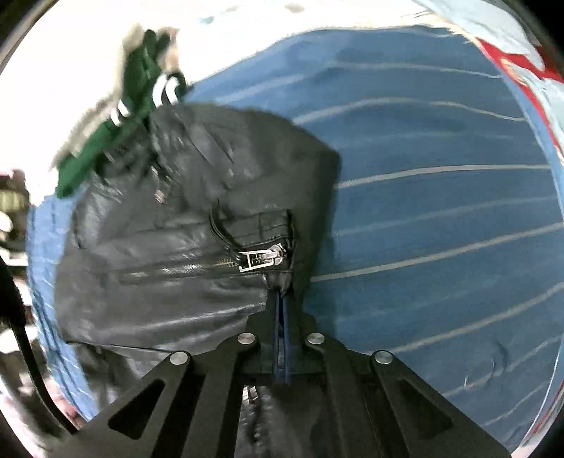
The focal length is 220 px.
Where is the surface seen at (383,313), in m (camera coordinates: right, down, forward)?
(0.077, 0.053, 0.144)

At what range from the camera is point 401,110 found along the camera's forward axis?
151mm

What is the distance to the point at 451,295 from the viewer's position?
128mm

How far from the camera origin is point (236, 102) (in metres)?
0.200

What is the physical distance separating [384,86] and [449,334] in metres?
0.235

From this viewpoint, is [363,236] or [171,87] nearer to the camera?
[363,236]

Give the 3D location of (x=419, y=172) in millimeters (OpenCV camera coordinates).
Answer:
(114, -58, 145)

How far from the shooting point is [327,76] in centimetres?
17.3

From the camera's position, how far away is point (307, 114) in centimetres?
17.5

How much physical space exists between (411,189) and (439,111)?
0.099 metres

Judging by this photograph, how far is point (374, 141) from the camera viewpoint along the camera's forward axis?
0.158 m

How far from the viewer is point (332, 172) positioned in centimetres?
16.2

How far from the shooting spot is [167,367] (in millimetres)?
61

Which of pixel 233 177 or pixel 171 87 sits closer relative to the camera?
pixel 233 177

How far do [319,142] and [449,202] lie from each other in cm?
12.1

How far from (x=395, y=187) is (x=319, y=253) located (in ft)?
0.265

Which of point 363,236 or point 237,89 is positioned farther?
point 237,89
